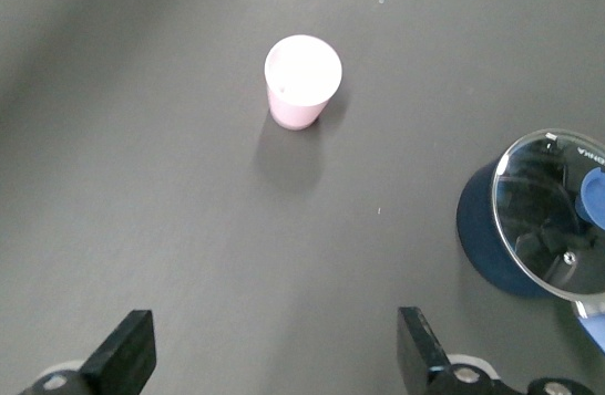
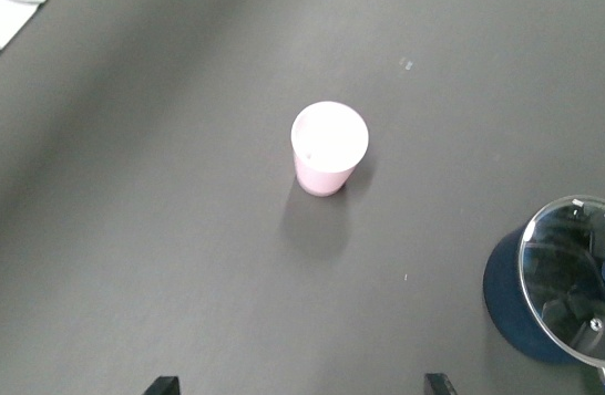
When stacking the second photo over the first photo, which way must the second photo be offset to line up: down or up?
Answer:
Up
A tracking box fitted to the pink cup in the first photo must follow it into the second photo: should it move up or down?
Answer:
Down
